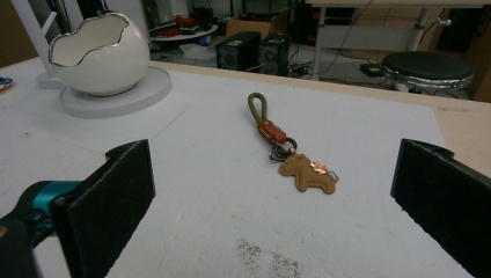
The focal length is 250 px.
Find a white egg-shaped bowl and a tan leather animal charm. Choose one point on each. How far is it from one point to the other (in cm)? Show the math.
White egg-shaped bowl: at (97, 55), depth ≈ 31.9 cm
Tan leather animal charm: at (292, 156), depth ≈ 27.0 cm
Difference in the image plane ≈ 27.0 cm
Depth difference = 31.9 - 27.0 = 4.9 cm
Straight-line distance = √(difference in the image plane² + depth difference²) = √(27.0² + 4.9²) = 27.4 cm
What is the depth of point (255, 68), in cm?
176.5
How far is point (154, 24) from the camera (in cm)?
274.5
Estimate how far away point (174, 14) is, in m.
2.762
